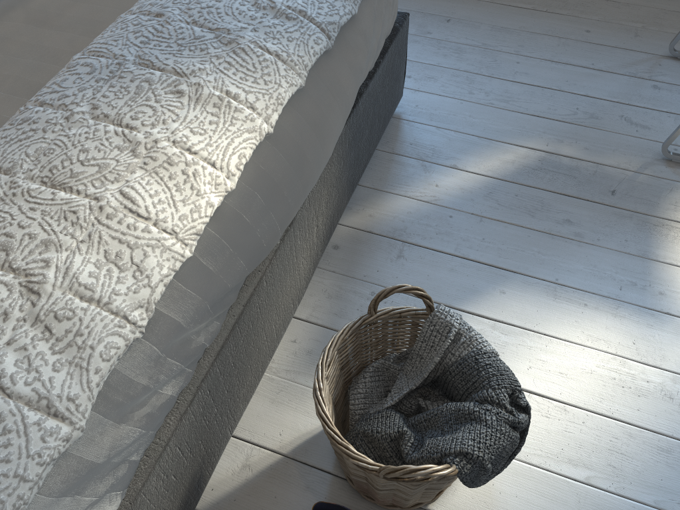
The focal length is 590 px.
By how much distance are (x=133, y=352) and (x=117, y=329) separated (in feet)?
0.16

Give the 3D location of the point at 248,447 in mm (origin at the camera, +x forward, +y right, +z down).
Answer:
(1216, -190, 376)

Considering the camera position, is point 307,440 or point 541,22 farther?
point 541,22

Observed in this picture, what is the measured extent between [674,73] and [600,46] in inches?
10.3

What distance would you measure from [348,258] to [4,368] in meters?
0.94

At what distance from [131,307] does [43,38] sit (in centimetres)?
69

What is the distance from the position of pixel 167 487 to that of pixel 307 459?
0.32 meters

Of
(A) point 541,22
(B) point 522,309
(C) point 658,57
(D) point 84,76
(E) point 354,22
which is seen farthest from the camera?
(A) point 541,22

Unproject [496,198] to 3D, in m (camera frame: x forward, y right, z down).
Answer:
(1.64, 0.43, -0.19)

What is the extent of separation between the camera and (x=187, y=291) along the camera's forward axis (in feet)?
2.81

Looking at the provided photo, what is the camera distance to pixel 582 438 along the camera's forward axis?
1.22 m

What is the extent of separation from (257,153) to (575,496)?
2.92 feet

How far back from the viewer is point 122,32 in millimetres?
1065

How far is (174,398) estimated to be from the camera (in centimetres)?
87

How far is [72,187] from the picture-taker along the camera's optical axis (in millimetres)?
835

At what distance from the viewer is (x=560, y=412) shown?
4.11ft

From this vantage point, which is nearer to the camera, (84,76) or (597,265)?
(84,76)

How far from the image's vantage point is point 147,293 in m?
0.78

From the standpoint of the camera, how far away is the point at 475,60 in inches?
80.1

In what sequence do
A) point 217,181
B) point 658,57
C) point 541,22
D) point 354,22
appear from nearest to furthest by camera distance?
point 217,181 → point 354,22 → point 658,57 → point 541,22

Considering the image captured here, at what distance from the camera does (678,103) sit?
1878mm

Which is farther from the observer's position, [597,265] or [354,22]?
[597,265]

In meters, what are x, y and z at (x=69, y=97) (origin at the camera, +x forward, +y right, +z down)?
(0.95, -0.44, -0.27)
